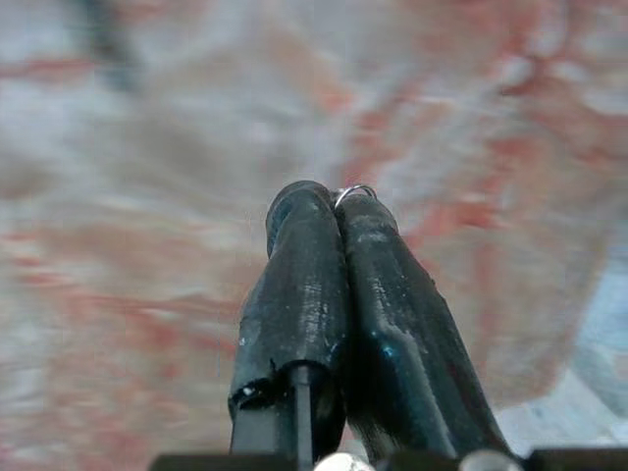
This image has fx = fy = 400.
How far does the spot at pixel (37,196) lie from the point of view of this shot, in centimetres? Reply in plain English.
The spot at pixel (37,196) sits about 28.4 cm away.
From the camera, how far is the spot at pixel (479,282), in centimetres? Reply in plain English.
It's roughly 43.7 cm from the lens.
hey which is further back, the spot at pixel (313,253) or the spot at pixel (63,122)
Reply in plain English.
That's the spot at pixel (63,122).
